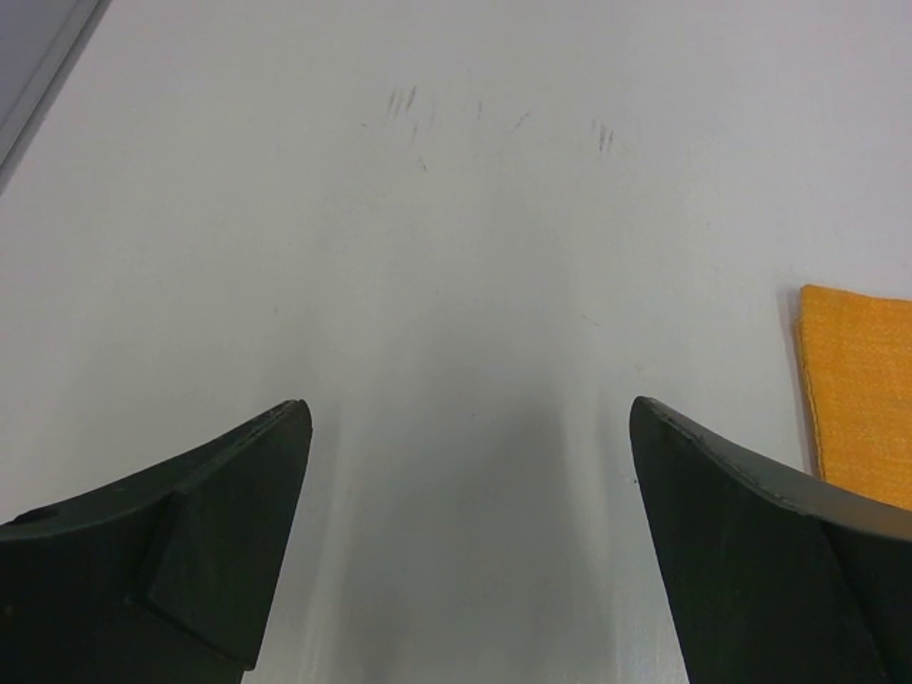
Q1. Please estimate how far the cloth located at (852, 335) lies ahead of the gripper tips along its pointing axis.
A1. Close to 4.9 centimeters.

Q2. Is the cloth located on the left relative to the gripper in this image?
A2. no

